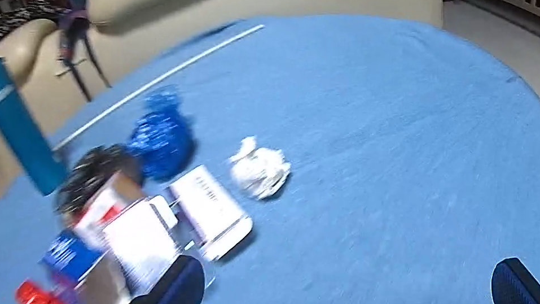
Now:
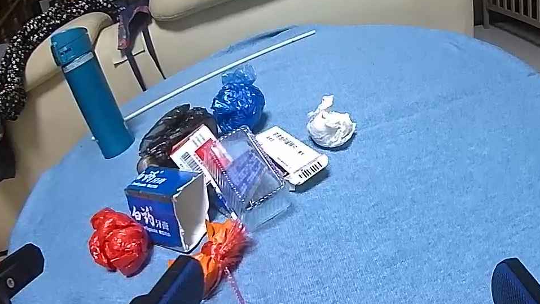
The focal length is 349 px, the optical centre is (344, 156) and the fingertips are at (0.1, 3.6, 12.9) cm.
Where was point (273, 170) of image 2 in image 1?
[191, 235]
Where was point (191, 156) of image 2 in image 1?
[97, 226]
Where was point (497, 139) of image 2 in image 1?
[466, 183]
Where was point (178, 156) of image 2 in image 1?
[85, 225]
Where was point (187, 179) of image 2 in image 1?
[93, 258]
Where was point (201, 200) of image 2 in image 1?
[112, 278]
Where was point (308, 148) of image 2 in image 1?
[231, 203]
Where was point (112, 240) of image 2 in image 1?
out of view
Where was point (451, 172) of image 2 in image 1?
[405, 237]
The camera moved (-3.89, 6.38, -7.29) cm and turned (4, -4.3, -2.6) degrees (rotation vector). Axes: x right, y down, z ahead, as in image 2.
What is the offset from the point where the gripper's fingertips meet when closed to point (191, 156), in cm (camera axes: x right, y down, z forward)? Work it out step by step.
In image 1: (97, 226)
Lens distortion: too large to triangulate
Depth by eye ≈ 30.9 cm
Right of the camera ≈ -14.6 cm
Down from the camera ≈ 0.0 cm
From the fingertips = (right, down, depth) - fingertips = (-14.6, 0.0, 30.9) - (0.1, 3.6, 12.9) = (-14.7, -3.6, 18.0) cm
Between the fingers? no
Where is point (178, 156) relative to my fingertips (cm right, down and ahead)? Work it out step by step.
In image 1: (85, 225)
Lens distortion: too large to triangulate
Depth by eye ≈ 30.5 cm
Right of the camera ≈ -15.8 cm
Down from the camera ≈ 0.0 cm
From the fingertips = (right, down, depth) - fingertips = (-15.8, 0.0, 30.5) - (0.1, 3.6, 12.9) = (-15.9, -3.6, 17.6) cm
Between the fingers? no
